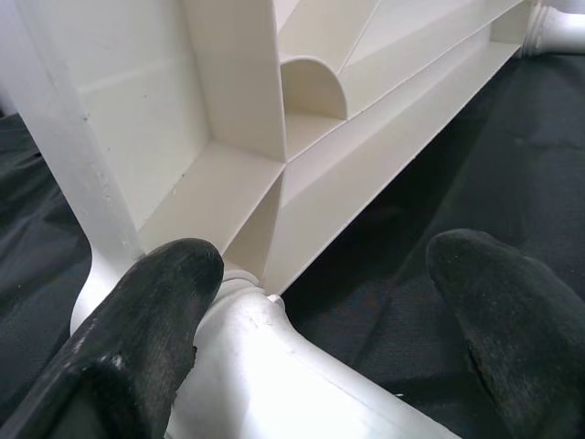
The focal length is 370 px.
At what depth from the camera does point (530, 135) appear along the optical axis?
0.28m

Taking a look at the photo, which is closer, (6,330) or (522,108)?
(6,330)

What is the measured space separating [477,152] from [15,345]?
30.1cm

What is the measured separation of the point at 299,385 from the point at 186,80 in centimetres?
9.2

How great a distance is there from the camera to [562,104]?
32.7 centimetres

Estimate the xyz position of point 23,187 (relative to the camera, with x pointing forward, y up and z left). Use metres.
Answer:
(0.315, 0.024, 0.231)

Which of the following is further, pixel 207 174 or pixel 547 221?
pixel 547 221

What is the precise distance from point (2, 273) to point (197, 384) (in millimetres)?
192

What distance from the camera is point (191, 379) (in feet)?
0.31

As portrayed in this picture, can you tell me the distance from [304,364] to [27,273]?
199 mm

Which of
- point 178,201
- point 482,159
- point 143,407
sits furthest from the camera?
point 482,159

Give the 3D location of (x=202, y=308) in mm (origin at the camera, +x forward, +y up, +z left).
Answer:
(88, -22, 21)

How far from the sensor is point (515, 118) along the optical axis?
312 mm

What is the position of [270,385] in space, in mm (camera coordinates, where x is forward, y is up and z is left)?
(88, -41, 5)

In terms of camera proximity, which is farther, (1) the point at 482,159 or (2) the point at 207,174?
(1) the point at 482,159

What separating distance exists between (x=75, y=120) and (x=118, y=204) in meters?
0.02

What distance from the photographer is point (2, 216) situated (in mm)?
280

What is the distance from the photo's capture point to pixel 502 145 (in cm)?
27.5

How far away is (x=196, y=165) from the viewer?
0.408ft

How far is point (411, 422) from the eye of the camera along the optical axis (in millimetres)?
79

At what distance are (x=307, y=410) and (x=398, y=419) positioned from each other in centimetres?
2.0

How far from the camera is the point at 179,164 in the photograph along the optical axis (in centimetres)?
11.9

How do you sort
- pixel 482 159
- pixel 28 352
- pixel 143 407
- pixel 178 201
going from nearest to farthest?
pixel 143 407
pixel 178 201
pixel 28 352
pixel 482 159
